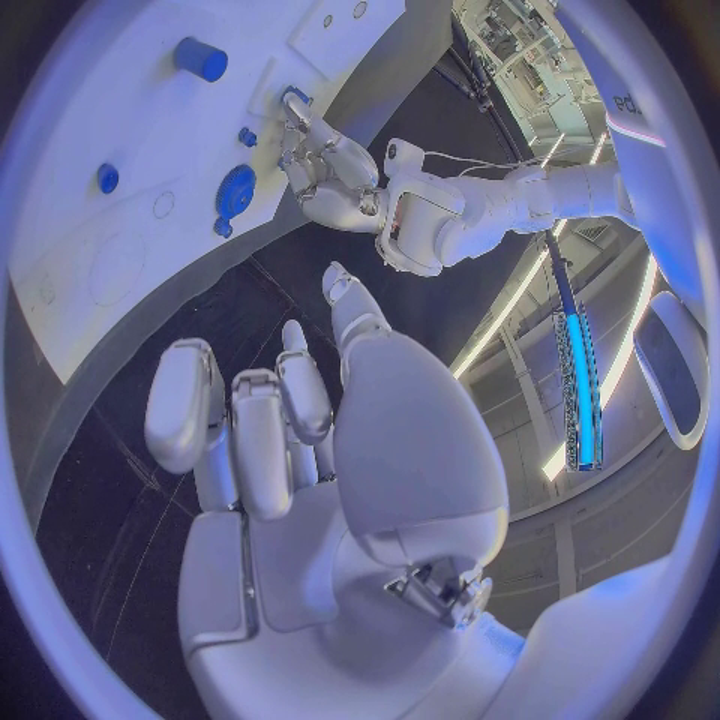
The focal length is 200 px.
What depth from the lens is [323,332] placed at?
3.383 ft

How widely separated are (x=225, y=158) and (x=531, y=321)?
12.896ft

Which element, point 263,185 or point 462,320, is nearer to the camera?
point 263,185

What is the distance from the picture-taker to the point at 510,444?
212.4cm

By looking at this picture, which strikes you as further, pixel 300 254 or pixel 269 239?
pixel 300 254

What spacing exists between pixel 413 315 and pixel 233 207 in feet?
3.575

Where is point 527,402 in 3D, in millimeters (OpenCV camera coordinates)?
(1994, 396, 1809)

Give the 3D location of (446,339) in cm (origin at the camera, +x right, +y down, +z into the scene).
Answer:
(61.6, -10.7, 126.9)

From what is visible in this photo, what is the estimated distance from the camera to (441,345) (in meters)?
1.284

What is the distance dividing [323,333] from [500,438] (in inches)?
103.68

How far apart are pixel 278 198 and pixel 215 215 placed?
0.561ft

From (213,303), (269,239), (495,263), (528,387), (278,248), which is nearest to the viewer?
(269,239)

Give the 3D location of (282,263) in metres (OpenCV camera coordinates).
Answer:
(-0.335, -0.366, 0.885)

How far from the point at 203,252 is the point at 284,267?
715mm

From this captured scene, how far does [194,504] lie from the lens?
483 mm

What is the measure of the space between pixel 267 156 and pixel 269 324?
2.407 feet

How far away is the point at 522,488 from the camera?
1847 millimetres

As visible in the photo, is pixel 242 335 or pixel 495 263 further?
pixel 495 263

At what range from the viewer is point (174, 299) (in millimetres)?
217

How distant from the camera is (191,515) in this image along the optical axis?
1.478 feet

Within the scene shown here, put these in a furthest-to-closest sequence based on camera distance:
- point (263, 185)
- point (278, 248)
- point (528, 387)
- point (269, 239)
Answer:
point (528, 387) → point (278, 248) → point (269, 239) → point (263, 185)

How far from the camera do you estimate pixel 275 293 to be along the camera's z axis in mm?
898

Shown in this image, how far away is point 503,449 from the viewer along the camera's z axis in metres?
2.172
